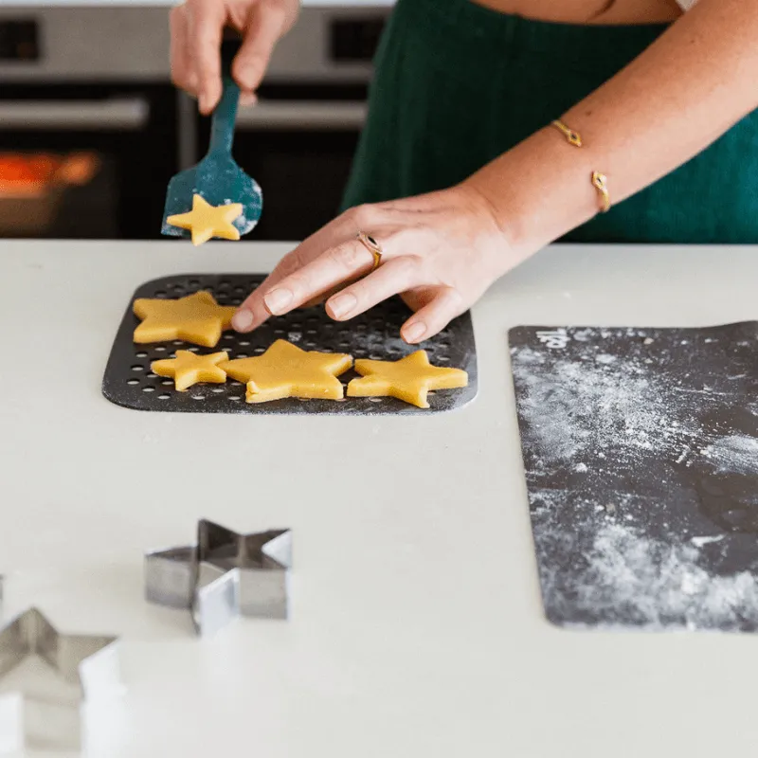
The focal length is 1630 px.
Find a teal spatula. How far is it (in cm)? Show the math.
Pixel: (216, 173)
Opposite edges: (188, 236), (237, 86)
Size in pixels = √((237 − 188)² + (236 − 86)²) = 158 px
Physical size ≈ 10.3 cm
Distance from the camera = focal length × physical size ÷ size in pixels = 1630 × 10.3 ÷ 158 = 106.3 cm
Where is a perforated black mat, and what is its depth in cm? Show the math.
Pixel: (290, 328)
Opposite edges: (111, 353), (475, 353)
Size in pixels = 475 − 111 = 364 px
Physical size ≈ 22.2 cm
Distance from the camera = focal length × physical size ÷ size in pixels = 1630 × 22.2 ÷ 364 = 99.4 cm
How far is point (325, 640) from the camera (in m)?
0.77
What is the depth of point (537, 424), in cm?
91.2
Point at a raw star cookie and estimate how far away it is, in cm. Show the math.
Pixel: (290, 373)
Opposite edges: (220, 367), (344, 372)
Size in pixels = √((344 − 220)² + (372 − 367)²) = 124 px
Physical size ≈ 7.2 cm
Distance from the camera = focal length × physical size ÷ size in pixels = 1630 × 7.2 ÷ 124 = 94.6 cm
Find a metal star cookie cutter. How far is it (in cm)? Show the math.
Pixel: (223, 576)
Opposite edges: (145, 582), (289, 570)
Size in pixels = √((289 − 145)² + (582 − 570)²) = 144 px
Physical size ≈ 6.9 cm
Distance from the camera = focal length × physical size ÷ size in pixels = 1630 × 6.9 ÷ 144 = 78.1 cm
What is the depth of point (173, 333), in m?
0.99
